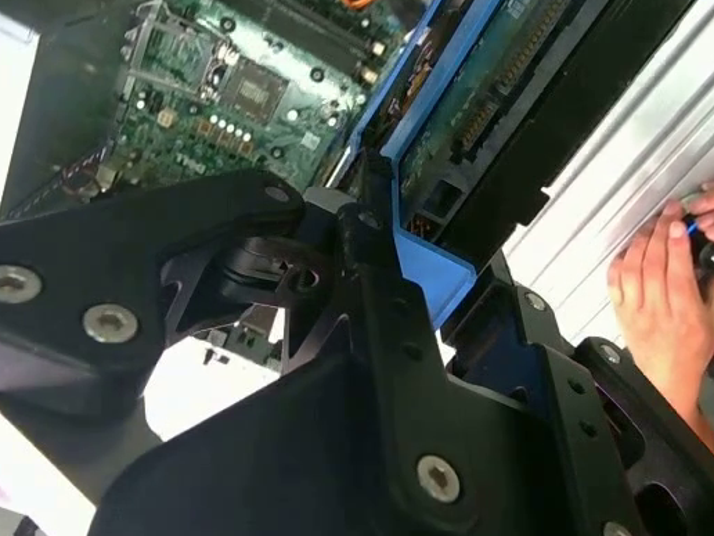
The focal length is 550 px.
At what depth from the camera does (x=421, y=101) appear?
0.147 m

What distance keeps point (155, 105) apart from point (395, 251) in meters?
0.396

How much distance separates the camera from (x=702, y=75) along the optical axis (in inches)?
16.36

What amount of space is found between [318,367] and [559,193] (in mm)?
449

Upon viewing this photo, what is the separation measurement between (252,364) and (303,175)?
0.172 meters

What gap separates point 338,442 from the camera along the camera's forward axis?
0.072 meters

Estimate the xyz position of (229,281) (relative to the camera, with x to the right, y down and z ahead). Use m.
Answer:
(-0.024, 0.002, 0.104)

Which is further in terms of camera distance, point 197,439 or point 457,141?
point 457,141

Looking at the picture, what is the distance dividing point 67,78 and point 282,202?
30.4 centimetres

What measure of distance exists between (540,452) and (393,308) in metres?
0.031

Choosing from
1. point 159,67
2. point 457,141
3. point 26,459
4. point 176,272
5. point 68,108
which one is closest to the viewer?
point 26,459

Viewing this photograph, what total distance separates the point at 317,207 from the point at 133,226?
42mm

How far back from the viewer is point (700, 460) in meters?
0.093

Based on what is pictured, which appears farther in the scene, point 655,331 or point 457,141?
point 655,331

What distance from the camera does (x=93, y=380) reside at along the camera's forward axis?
6.4 centimetres

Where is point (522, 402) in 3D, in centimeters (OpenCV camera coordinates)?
(2.8, 2.3, 9.3)

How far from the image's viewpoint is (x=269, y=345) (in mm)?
408

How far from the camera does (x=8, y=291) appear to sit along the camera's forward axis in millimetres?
66

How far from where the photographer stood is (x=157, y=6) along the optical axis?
40.1 centimetres

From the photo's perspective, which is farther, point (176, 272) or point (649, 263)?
point (649, 263)

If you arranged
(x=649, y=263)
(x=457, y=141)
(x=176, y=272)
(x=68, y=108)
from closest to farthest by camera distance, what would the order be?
(x=176, y=272)
(x=457, y=141)
(x=68, y=108)
(x=649, y=263)

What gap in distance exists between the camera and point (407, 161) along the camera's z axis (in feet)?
0.474

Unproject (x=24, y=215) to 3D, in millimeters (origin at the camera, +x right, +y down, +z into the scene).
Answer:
(-228, -36, 384)
